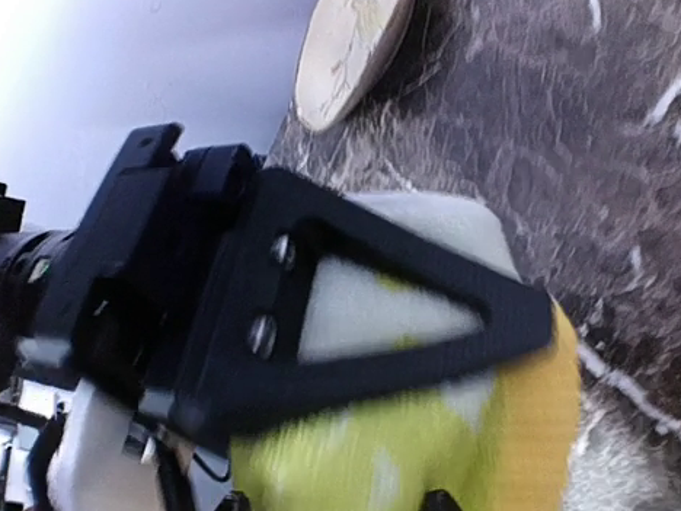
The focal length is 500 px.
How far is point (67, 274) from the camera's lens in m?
0.096

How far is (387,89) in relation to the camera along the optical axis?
349 mm

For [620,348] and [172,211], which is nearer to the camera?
[172,211]

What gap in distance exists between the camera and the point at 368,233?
0.113m

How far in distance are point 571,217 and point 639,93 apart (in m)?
0.057

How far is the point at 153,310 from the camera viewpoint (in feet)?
0.329

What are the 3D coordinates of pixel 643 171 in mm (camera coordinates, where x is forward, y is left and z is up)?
(157, -110, 31)

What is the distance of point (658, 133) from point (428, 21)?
207 millimetres

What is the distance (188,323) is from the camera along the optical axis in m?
0.101

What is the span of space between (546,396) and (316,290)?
0.206ft

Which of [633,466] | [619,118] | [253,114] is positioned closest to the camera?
[633,466]

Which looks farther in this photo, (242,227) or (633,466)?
(633,466)

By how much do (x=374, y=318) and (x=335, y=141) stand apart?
0.328 metres

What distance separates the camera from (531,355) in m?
0.100

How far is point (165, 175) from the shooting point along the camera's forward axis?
109 mm

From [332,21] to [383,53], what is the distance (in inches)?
5.85

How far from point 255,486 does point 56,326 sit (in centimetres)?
5.1

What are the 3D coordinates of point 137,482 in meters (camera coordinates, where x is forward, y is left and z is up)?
(0.109, 0.051, -0.057)

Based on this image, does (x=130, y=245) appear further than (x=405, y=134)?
No

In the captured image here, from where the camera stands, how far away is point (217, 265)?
0.360ft

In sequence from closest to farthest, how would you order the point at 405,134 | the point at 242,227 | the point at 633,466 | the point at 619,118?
the point at 242,227 → the point at 633,466 → the point at 619,118 → the point at 405,134

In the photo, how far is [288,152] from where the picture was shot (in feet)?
1.731

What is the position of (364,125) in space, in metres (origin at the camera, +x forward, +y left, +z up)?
(0.373, -0.018, 0.099)
